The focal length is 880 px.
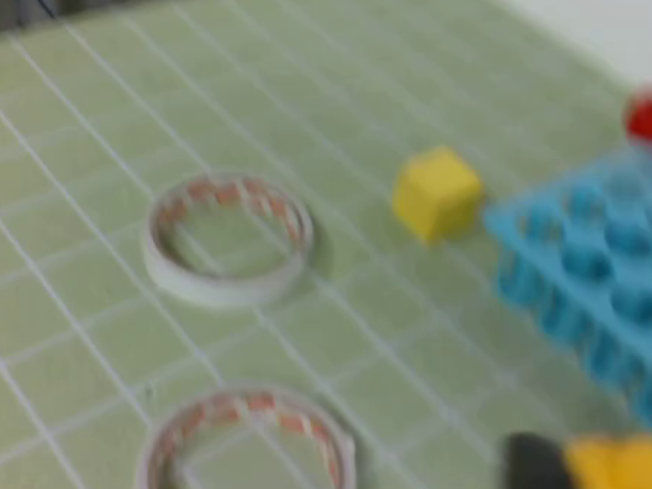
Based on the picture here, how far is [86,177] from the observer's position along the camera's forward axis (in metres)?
0.55

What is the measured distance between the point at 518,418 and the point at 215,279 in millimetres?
175

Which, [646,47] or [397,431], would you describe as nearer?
[397,431]

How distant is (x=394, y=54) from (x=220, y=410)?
34.8cm

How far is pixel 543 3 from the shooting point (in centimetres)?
68.6

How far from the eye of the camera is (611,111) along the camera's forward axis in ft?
2.12

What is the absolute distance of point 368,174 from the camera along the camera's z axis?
1.884ft

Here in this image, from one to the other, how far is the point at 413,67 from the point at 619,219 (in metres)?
0.24

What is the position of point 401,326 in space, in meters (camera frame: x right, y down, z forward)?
(0.042, 0.045, 0.484)

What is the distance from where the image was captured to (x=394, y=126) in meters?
0.61

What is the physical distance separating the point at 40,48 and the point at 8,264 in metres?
0.22

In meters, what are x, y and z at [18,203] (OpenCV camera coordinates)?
(-0.183, -0.024, 0.523)

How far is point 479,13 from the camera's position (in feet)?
2.37

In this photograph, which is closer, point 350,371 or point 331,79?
point 350,371

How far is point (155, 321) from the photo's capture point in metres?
0.47

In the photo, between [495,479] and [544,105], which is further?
[544,105]

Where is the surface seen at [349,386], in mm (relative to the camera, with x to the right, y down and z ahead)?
(12, 73, 452)

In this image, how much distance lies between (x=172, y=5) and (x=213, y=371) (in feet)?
1.18

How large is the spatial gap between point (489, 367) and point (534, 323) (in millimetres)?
45

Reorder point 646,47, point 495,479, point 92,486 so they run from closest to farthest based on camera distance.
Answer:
1. point 495,479
2. point 92,486
3. point 646,47

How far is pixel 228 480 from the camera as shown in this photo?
0.41 m

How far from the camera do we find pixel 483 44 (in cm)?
69.4

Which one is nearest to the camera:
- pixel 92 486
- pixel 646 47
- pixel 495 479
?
pixel 495 479
